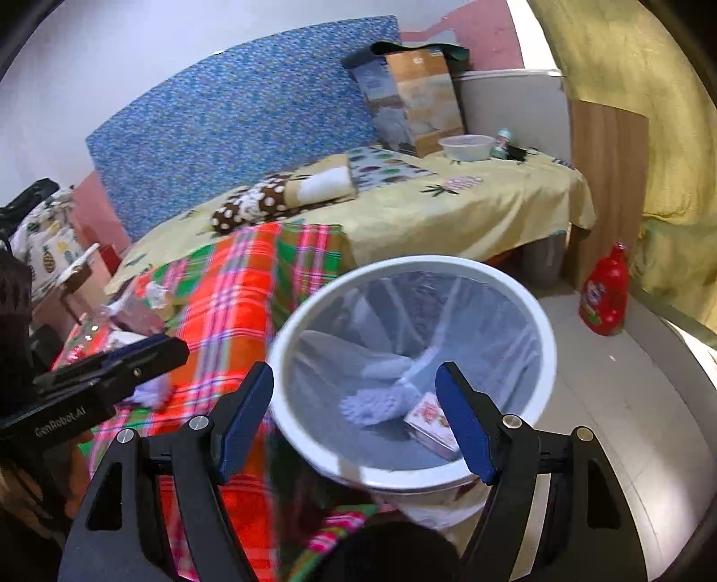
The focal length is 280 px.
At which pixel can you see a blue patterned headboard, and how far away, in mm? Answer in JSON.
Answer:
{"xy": [233, 116], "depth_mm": 1118}

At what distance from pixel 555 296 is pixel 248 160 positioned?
156.1cm

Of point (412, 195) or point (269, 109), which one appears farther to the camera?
point (269, 109)

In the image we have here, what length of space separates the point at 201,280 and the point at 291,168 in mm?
1179

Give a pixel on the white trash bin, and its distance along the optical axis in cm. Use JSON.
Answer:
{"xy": [544, 322], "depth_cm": 18.4}

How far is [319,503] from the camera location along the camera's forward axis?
205mm

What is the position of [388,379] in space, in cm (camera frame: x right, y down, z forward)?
(5.1, 11.0, 35.6)

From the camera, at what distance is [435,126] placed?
3.297 ft

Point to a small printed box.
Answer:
(428, 423)

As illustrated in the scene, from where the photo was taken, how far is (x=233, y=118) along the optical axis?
44.23 inches

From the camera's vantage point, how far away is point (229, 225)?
80.9cm

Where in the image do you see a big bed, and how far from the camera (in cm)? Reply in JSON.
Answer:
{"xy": [470, 215], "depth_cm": 60.3}

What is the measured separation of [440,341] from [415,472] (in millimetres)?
228

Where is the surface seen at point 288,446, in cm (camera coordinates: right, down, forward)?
(-5.3, 12.7, 20.7)

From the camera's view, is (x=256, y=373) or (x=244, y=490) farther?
(x=244, y=490)

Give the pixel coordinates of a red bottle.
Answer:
(604, 293)

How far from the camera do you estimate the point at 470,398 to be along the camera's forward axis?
8.5 cm

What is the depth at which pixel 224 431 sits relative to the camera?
0.229 feet

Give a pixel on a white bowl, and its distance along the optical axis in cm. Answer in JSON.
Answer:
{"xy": [466, 147], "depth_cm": 84.7}

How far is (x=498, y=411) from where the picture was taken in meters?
0.077

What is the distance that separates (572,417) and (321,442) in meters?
0.712

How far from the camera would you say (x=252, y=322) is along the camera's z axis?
294 millimetres

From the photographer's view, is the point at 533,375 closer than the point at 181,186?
Yes
